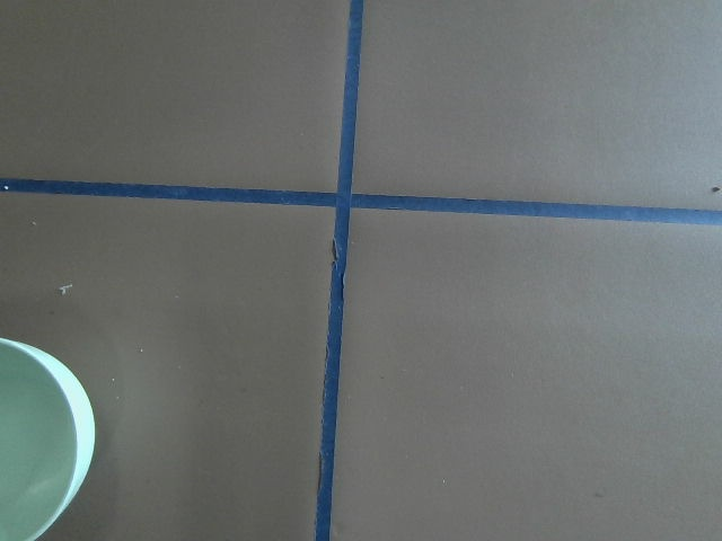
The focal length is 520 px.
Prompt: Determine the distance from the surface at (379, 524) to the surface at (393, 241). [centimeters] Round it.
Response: 20

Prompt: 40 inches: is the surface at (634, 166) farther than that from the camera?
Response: nope

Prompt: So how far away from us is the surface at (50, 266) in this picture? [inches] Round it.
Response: 15

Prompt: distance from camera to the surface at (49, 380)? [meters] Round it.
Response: 0.37

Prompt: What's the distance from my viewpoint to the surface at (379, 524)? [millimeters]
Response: 358

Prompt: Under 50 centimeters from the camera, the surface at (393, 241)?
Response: yep

